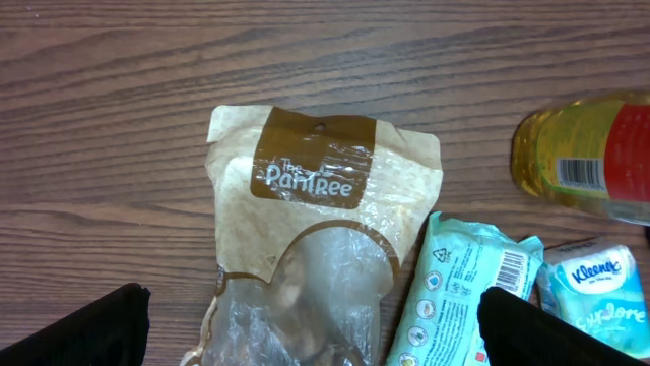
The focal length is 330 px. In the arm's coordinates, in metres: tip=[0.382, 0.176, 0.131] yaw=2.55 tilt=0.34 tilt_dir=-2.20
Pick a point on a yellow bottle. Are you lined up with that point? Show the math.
Yellow bottle: at (581, 148)
Going straight down, the gripper lands at: (320, 221)
Offset right in the picture ≈ 0.130 m
Offset up in the picture ≈ 0.045 m
Picture right, in the arm's axes = (cos(yaw), sin(yaw)) = (cos(2.55), sin(2.55)) = (-0.830, 0.558)
Picture up, in the arm's axes = (-sin(yaw), cos(yaw)) = (-0.558, -0.830)
Move = offset right × picture right + offset up × picture up = 0.130 × (-0.830, 0.558) + 0.045 × (-0.558, -0.830) = (-0.133, 0.035) m
New position = tip + move = (0.382, 0.176) + (-0.133, 0.035) = (0.249, 0.211) m
Length of the move = √((-0.133)² + 0.035²) = 0.138 m
Lined up (within 0.02 m)? 0.138 ≥ 0.02, so no
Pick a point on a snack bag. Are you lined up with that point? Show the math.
Snack bag: at (326, 181)
Going straight down, the gripper lands at: (320, 221)
Offset right in the picture ≈ 0.004 m
Offset up in the picture ≈ 0.025 m
Picture right, in the arm's axes = (cos(yaw), sin(yaw)) = (cos(2.55), sin(2.55)) = (-0.830, 0.558)
Picture up, in the arm's axes = (-sin(yaw), cos(yaw)) = (-0.558, -0.830)
Move = offset right × picture right + offset up × picture up = 0.004 × (-0.830, 0.558) + 0.025 × (-0.558, -0.830) = (-0.017, -0.019) m
New position = tip + move = (0.382, 0.176) + (-0.017, -0.019) = (0.365, 0.157) m
Length of the move = √((-0.017)² + (-0.019)²) = 0.025 m
Lined up (within 0.02 m)? 0.025 ≥ 0.02, so no
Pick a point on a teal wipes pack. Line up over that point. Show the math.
Teal wipes pack: at (472, 259)
Going straight down, the gripper lands at: (320, 221)
Offset right in the picture ≈ 0.098 m
Offset up in the picture ≈ -0.026 m
Picture right, in the arm's axes = (cos(yaw), sin(yaw)) = (cos(2.55), sin(2.55)) = (-0.830, 0.558)
Picture up, in the arm's axes = (-sin(yaw), cos(yaw)) = (-0.558, -0.830)
Move = offset right × picture right + offset up × picture up = 0.098 × (-0.830, 0.558) + (-0.026) × (-0.558, -0.830) = (-0.067, 0.076) m
New position = tip + move = (0.382, 0.176) + (-0.067, 0.076) = (0.315, 0.252) m
Length of the move = √((-0.067)² + 0.076²) = 0.101 m
Already lined up (within 0.02 m)? 0.101 ≥ 0.02, so no
